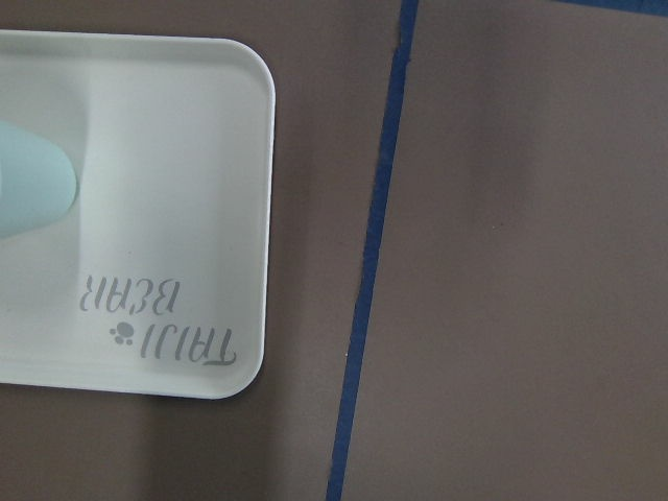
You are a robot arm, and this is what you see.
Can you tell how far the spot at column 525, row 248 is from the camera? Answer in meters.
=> I'd say 0.309 meters.
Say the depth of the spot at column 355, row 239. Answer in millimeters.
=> It's roughly 311 millimeters from the lens.
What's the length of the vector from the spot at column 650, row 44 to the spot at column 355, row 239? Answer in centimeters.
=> Roughly 21.8 centimeters.
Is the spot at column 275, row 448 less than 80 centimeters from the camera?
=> Yep.
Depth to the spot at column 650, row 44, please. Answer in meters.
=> It's roughly 0.295 meters from the lens.
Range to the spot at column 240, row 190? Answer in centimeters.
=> 30.9 centimeters, roughly.
